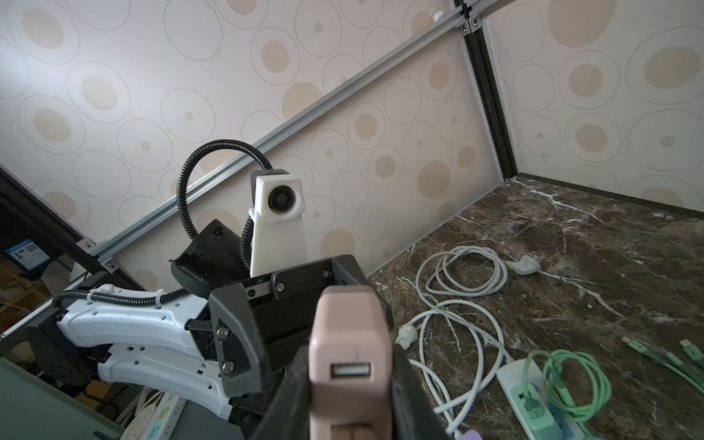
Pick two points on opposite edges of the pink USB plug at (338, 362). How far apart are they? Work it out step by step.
Real size ~ 2.5 cm
Opposite edges: (308, 362), (392, 362)
Size in the image = 392 - 308 = 84 px
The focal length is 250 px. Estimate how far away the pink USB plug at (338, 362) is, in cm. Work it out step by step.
Distance = focal length * real size / size in the image = 250 * 2.5 / 84 = 7.4 cm
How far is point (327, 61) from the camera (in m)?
0.566
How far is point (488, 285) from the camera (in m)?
0.475
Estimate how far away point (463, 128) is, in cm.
69.5
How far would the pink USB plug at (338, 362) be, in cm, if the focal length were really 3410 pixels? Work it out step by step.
Distance = focal length * real size / size in the image = 3410 * 2.5 / 84 = 101.5 cm
